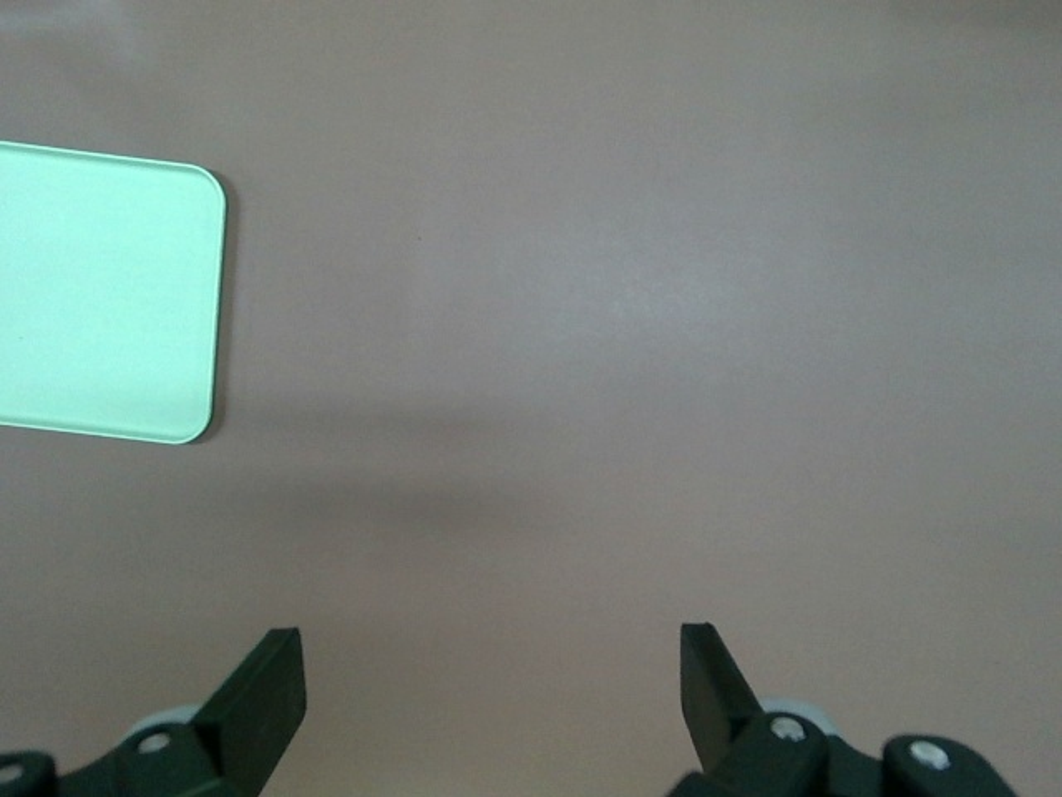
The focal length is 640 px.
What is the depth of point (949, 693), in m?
0.656
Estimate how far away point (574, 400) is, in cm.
62.8
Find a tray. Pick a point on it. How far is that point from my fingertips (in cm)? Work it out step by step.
Where the fingertips would meet: at (492, 635), depth ≈ 16.4 cm
Tray: at (112, 239), depth ≈ 61.2 cm
Forward = object depth − fingertip depth = 61.2 − 16.4 = 44.8 cm
Right of the fingertips ≈ -39.6 cm
Down from the fingertips ≈ -21.5 cm
Straight-line distance = √(forward² + right² + down²) = √(44.8² + (-39.6)² + (-21.5)²) = 63.5 cm
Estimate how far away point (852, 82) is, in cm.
59.6
